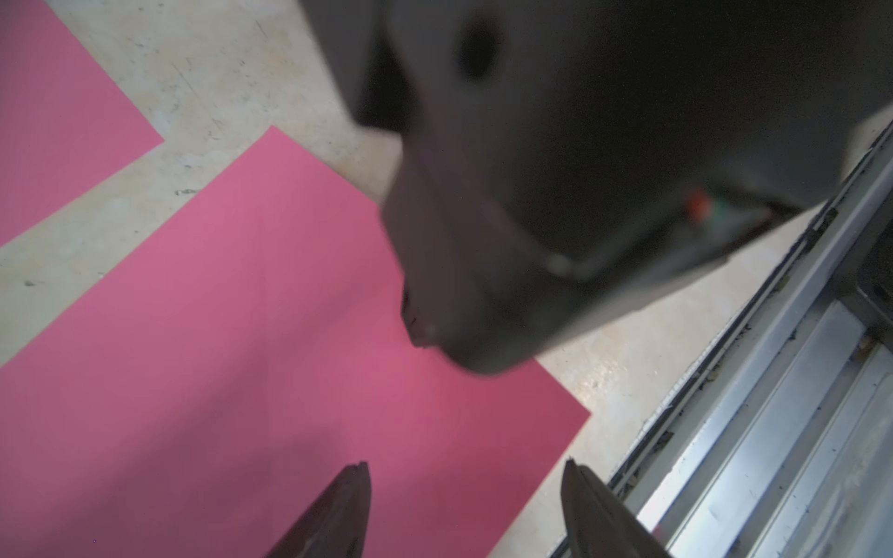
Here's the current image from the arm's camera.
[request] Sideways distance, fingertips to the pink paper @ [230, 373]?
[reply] 9.1 centimeters left
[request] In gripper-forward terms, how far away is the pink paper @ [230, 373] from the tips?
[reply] 3.7 centimeters
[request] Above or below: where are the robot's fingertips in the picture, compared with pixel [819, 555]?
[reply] above
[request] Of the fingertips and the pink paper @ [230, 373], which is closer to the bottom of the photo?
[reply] the fingertips
